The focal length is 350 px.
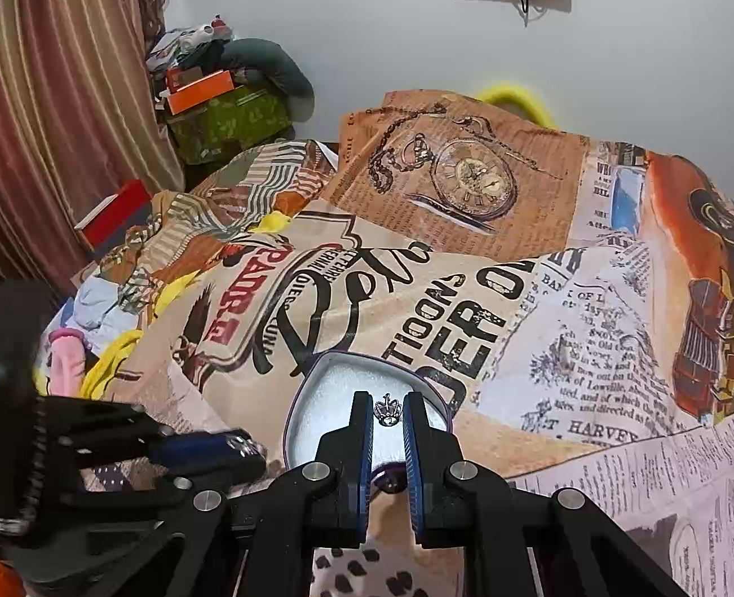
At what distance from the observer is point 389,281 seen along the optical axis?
0.33 meters

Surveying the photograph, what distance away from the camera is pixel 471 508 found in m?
0.07

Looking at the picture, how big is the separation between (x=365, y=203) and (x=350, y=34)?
116.5cm

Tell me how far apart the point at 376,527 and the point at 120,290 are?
0.73m

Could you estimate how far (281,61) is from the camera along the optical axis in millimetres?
1217

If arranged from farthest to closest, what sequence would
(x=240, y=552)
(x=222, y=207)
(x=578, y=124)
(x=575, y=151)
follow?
(x=578, y=124), (x=222, y=207), (x=575, y=151), (x=240, y=552)

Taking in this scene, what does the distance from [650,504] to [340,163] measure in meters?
0.58

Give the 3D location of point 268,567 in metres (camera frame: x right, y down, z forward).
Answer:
(-0.019, 0.049, 0.048)

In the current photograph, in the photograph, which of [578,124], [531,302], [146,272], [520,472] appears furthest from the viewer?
[578,124]

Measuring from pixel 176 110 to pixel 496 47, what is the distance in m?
1.26

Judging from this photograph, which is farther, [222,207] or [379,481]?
[222,207]

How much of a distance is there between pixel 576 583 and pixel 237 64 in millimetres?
1632

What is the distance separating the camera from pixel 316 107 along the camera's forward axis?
4.891ft

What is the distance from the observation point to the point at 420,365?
0.807 ft

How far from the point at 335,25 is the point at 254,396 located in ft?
4.93

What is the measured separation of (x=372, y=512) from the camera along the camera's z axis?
179 millimetres

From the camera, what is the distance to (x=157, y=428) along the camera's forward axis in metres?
0.16

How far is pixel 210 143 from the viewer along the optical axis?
1341mm

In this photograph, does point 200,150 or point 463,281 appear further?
point 200,150

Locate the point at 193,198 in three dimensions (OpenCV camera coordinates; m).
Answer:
(-0.475, -0.277, 0.845)

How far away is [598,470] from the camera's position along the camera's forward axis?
14.5 cm

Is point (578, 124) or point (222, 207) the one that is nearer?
point (222, 207)

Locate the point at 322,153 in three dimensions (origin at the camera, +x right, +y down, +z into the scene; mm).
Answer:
(-121, -390, 878)
